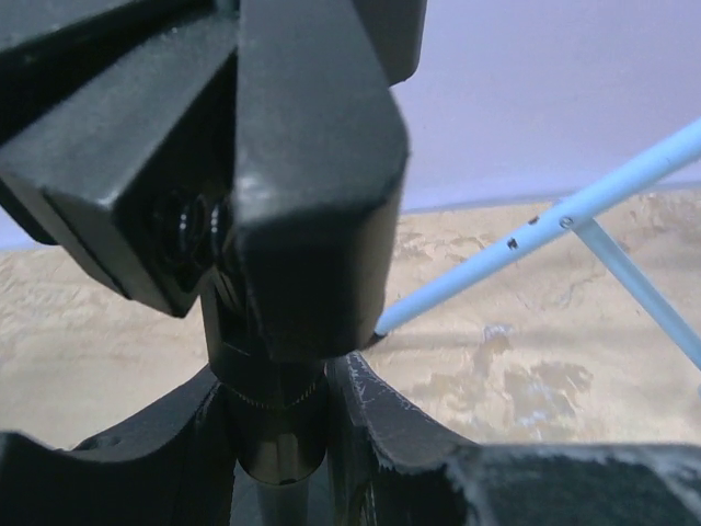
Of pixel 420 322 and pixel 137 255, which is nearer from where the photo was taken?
pixel 137 255

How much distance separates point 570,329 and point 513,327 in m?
0.04

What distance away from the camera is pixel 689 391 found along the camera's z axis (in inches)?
12.21

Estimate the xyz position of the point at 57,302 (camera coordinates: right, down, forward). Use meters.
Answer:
(-0.216, 0.029, 0.329)

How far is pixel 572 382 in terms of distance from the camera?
1.011 ft

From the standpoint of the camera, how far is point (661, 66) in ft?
1.39

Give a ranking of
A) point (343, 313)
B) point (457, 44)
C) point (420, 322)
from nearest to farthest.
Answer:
point (343, 313) < point (420, 322) < point (457, 44)

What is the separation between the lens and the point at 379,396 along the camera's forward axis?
0.10 m

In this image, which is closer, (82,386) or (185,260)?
(185,260)

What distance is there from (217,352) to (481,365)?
255 mm

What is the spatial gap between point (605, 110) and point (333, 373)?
435mm

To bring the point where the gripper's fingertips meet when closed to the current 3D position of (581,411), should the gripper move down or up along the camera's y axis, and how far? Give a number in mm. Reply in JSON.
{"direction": "down", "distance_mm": 63}

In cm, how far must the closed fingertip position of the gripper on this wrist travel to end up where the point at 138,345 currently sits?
20.4

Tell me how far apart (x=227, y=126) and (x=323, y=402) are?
6.9 centimetres

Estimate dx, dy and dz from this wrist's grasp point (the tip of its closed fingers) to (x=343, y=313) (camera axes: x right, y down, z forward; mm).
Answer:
(18, -21, -92)

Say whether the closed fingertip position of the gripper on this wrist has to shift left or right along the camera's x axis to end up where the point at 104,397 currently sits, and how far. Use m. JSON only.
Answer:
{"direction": "left", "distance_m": 0.132}

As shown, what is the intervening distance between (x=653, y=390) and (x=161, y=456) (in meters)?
0.33

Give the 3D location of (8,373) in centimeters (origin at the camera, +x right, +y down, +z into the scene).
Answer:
(-21.9, 7.0, 28.2)

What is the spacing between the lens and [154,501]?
5.5cm

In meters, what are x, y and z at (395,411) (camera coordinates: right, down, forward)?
(0.008, 0.028, 0.089)

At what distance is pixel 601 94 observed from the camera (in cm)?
43.0

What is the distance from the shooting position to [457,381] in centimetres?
30.3

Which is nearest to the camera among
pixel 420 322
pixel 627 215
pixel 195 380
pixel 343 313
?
pixel 343 313

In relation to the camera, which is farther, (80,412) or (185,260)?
(80,412)

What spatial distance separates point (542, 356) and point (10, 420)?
335mm

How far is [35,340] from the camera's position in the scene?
0.994 ft

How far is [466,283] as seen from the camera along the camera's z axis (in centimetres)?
25.6
